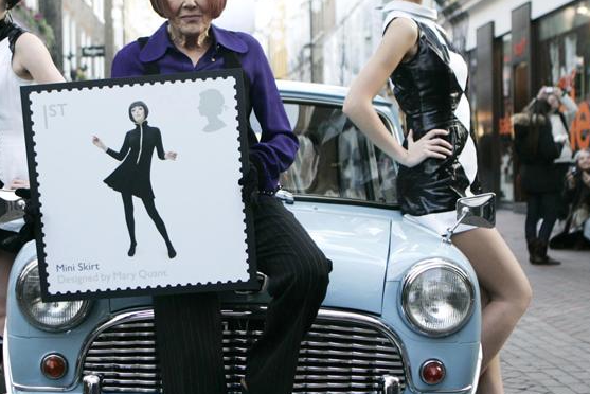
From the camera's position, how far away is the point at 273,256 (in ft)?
10.7

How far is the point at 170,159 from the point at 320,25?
2619 inches

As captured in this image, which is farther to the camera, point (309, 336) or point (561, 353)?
point (561, 353)

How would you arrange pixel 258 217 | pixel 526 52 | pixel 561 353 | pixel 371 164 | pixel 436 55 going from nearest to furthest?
pixel 258 217, pixel 436 55, pixel 371 164, pixel 561 353, pixel 526 52

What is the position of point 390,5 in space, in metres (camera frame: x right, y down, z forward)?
(0.34, -0.69, 4.15)

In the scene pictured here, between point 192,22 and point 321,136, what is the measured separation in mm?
1484

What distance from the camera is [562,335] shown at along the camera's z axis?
762 centimetres

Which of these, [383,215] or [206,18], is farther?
[383,215]

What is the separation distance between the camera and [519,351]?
702 centimetres

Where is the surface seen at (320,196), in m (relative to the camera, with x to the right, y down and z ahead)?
(0.10, 0.00, 4.66)

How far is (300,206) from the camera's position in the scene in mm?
4450

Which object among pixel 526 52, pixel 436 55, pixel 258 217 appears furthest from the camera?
pixel 526 52

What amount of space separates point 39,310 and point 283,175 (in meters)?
1.48

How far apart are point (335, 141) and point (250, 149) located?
1.44m

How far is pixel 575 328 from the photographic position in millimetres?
7880

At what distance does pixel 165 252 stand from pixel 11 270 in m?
0.95

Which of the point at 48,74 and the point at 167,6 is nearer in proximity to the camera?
the point at 167,6

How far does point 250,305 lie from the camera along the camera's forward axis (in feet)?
11.3

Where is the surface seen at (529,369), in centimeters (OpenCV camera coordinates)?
(131, 97, 643)

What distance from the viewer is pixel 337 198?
15.2ft

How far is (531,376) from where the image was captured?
6.21 m

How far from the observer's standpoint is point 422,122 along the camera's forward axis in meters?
4.02

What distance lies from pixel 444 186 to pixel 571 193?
10.3 metres
